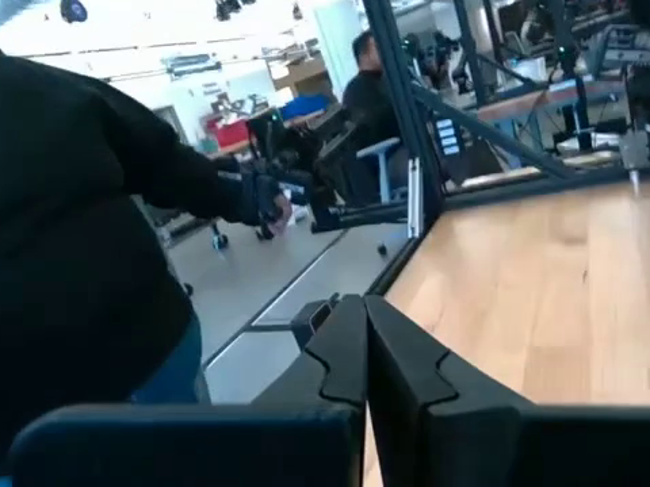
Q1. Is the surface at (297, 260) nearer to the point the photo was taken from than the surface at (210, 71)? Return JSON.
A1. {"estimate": true}

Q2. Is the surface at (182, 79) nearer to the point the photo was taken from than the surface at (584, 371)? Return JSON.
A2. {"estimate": false}

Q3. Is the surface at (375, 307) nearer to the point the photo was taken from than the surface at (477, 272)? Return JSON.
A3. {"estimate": true}

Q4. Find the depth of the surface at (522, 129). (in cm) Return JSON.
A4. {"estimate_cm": 187}

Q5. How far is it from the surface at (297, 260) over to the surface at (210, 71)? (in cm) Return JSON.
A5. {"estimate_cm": 265}

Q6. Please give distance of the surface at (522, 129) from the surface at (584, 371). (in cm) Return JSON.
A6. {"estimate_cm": 176}

